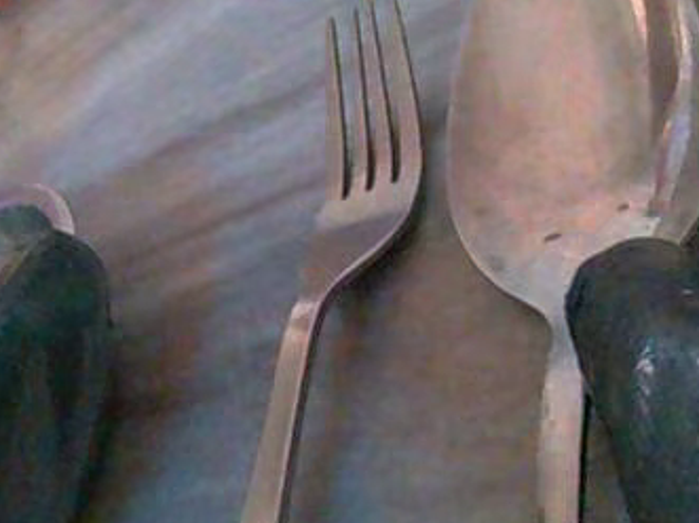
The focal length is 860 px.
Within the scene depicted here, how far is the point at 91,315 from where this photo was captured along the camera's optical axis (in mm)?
90

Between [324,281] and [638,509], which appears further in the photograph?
[324,281]

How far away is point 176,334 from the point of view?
172 mm

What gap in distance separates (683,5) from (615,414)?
0.064 meters

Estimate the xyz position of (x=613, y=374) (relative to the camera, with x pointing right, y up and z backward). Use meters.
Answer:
(0.027, -0.011, -0.089)

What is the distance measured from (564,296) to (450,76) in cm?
6.2

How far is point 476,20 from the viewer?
0.141m

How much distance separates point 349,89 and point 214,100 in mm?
63

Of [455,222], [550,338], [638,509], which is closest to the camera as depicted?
[638,509]

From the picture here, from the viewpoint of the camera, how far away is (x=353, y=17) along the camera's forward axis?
0.190 metres

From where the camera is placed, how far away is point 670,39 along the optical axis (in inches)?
4.74

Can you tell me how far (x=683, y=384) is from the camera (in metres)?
0.075

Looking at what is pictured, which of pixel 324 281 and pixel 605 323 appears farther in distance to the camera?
pixel 324 281

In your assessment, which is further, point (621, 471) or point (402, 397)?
point (402, 397)

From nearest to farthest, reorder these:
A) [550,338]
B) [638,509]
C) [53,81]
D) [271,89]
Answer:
[638,509] < [550,338] < [271,89] < [53,81]

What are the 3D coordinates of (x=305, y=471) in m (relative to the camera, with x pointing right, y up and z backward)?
(-0.007, -0.031, -0.129)

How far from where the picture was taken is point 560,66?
129 mm

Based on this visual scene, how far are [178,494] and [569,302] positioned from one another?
3.01 inches

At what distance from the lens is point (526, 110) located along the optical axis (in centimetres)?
13.2

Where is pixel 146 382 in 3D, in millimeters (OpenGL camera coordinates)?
(-41, -24, -170)

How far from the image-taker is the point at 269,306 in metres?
0.157

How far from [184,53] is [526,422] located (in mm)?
189

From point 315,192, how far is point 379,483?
0.068m
